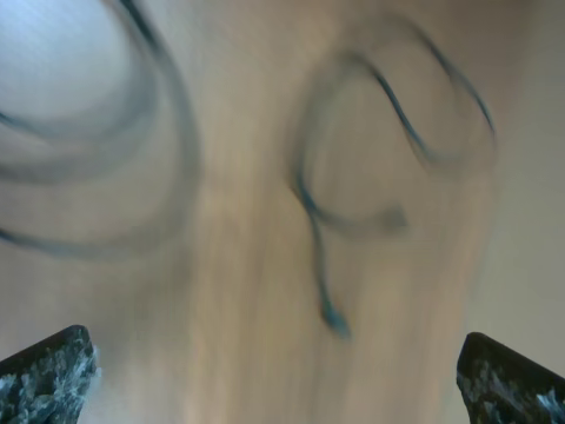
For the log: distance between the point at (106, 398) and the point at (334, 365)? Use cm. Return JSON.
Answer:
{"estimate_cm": 22.0}
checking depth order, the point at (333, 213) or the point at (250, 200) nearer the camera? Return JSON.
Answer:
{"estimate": "point at (250, 200)"}
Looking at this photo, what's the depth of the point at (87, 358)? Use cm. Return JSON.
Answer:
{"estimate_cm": 9.5}
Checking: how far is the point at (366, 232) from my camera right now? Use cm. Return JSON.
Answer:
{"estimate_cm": 36.4}
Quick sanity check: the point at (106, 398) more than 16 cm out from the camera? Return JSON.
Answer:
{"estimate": true}
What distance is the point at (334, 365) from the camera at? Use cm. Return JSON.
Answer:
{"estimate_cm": 38.9}
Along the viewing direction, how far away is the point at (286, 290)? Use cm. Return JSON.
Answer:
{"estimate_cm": 32.4}
